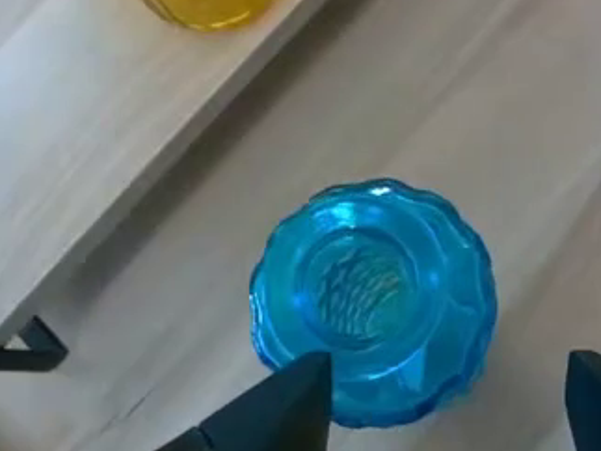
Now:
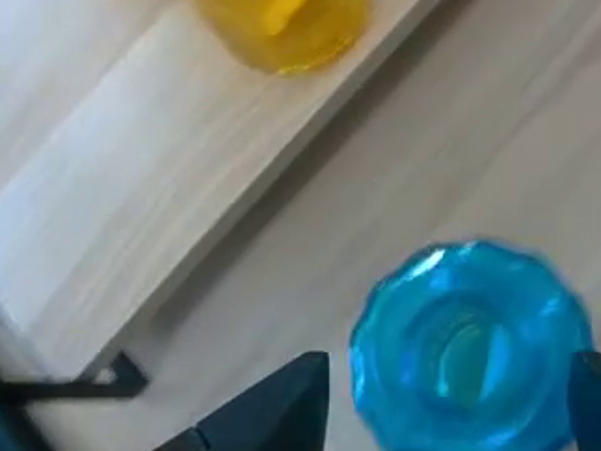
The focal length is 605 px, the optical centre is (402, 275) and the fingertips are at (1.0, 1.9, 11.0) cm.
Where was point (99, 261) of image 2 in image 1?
[8, 224]
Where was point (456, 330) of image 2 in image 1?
[354, 263]
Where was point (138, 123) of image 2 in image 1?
[53, 79]
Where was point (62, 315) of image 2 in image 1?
out of view
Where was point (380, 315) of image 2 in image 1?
[276, 252]
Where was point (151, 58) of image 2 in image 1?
[67, 11]
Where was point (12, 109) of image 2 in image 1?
out of view
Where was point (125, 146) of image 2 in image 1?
[37, 106]
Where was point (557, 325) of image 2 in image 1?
[458, 264]
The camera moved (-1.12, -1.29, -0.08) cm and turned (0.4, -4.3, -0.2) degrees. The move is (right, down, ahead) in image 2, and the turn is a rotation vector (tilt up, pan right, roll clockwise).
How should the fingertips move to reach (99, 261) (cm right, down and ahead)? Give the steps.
Match in image 1: (8, 224)
Lens distortion: small
With the camera's turn undone = (8, 224) rotated by (-0.4, 4.3, 0.2) degrees = (70, 229)
Parallax in y = 229 - 261 = -32 px
Pixels from centre = 229 - 275 = -46 px
Depth = (focal length * move down - pixels from centre * move ahead) / parallax = (605 * (-1.29) - (-46) * (-0.08)) / (-32) = (-780.45 - 3.68) / (-32) = -784.13 / (-32) = 24.5 cm
Right of the camera = (x - centre x) * depth / focal length = (99 - 402) * 24.5 / 605 = -12.3 cm
Down from the camera = (y - centre y) * depth / focal length = (261 - 275) * 24.5 / 605 = -0.6 cm
From the fingertips = (right, down, depth) - fingertips = (-12.3, -0.6, 24.5) - (1.0, 1.9, 11.0) = (-13.3, -2.5, 13.5) cm
Would the fingertips close on that exact spot? no
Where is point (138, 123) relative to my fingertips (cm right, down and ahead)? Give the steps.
Match in image 1: (53, 79)
Lens distortion: small
With the camera's turn undone = (53, 79) rotated by (-0.4, 4.3, 0.2) degrees = (112, 90)
Parallax in y = 90 - 123 = -33 px
Pixels from centre = 90 - 275 = -185 px
Depth = (focal length * move down - pixels from centre * move ahead) / parallax = (605 * (-1.29) - (-185) * (-0.08)) / (-33) = (-780.45 - 14.8) / (-33) = -795.25 / (-33) = 24.1 cm
Right of the camera = (x - centre x) * depth / focal length = (138 - 402) * 24.1 / 605 = -10.5 cm
Down from the camera = (y - centre y) * depth / focal length = (123 - 275) * 24.1 / 605 = -6.1 cm
From the fingertips = (right, down, depth) - fingertips = (-10.5, -6.1, 24.1) - (1.0, 1.9, 11.0) = (-11.5, -8.0, 13.1) cm
Would the fingertips close on that exact spot? no
